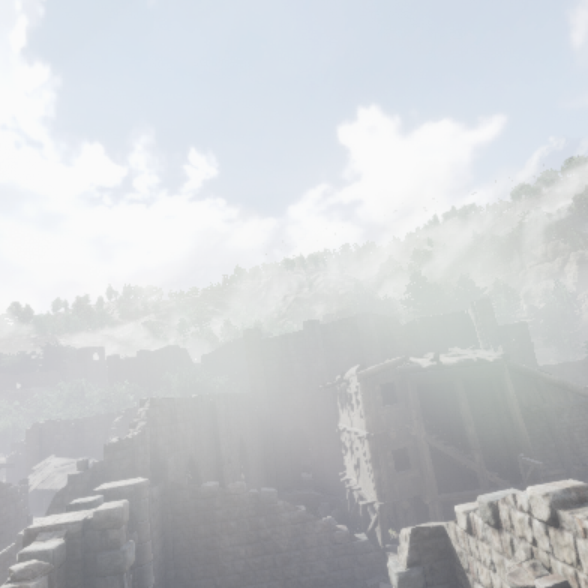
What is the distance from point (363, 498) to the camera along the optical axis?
83.3ft

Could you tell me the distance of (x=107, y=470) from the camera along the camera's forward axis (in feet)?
62.0

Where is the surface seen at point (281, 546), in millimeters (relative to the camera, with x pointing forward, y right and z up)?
(20270, -523, -10249)

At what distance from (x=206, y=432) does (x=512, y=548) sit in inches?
812

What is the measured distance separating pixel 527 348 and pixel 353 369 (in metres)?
32.1

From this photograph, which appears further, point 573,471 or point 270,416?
point 270,416

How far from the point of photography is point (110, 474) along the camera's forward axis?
18834 millimetres

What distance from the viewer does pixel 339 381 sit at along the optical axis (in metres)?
27.4

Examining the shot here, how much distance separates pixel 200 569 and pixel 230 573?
1.21 m

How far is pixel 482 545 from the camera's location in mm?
9885

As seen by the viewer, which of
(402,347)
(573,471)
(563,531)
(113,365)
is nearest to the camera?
(563,531)

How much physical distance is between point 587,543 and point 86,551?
10.5 meters

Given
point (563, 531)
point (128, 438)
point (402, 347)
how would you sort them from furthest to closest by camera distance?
point (402, 347), point (128, 438), point (563, 531)

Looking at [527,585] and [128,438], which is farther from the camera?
[128,438]

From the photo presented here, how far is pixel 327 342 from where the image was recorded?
126 ft

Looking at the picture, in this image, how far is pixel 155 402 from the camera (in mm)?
21674

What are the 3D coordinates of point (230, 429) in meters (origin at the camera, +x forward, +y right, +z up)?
(30.85, -4.01, -8.56)

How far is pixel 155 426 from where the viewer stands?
21355mm

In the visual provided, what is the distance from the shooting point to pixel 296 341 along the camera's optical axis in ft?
128

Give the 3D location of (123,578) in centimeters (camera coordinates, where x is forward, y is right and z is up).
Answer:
(1160, -394, -657)

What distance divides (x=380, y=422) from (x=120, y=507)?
12998 mm

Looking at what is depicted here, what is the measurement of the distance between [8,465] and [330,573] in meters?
34.9

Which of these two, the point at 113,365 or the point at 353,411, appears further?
the point at 113,365
